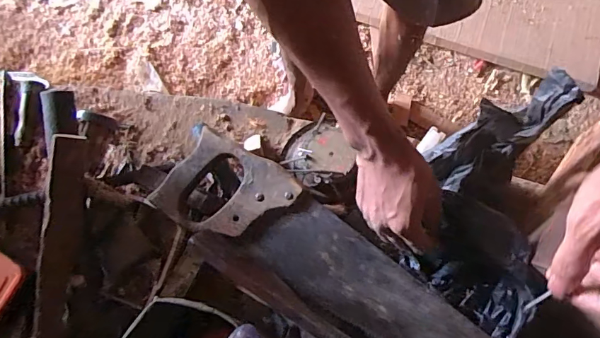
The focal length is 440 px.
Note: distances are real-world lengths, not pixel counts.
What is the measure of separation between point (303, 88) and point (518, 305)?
748 millimetres

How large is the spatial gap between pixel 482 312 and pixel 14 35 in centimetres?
140.5

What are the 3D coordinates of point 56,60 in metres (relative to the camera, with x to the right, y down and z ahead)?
(-0.664, -0.300, 1.226)

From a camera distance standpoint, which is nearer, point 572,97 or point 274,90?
point 572,97

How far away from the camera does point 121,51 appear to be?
1.22 m

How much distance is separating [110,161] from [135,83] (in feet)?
1.98

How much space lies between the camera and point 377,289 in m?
0.48

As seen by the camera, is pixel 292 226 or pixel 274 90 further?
pixel 274 90

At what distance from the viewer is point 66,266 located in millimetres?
522

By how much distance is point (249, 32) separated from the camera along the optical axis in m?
1.23

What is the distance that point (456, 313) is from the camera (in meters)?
0.47

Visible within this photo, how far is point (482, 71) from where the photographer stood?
3.716 ft

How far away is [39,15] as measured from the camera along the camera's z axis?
4.329 ft

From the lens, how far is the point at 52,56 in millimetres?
1237

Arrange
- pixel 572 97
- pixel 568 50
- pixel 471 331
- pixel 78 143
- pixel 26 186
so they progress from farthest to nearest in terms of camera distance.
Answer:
pixel 568 50 > pixel 26 186 > pixel 78 143 > pixel 471 331 > pixel 572 97

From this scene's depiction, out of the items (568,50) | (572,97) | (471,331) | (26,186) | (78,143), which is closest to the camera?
(572,97)

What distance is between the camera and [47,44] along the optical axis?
126.5 cm

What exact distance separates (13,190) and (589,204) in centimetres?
69.0

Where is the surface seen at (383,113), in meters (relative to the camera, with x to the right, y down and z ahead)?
(0.077, -0.051, 0.393)

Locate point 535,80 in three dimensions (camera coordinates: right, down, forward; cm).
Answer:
(61.4, -23.0, 110.5)

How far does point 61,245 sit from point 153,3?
0.97 m

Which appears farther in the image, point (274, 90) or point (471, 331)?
point (274, 90)

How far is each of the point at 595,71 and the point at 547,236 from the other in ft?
2.90
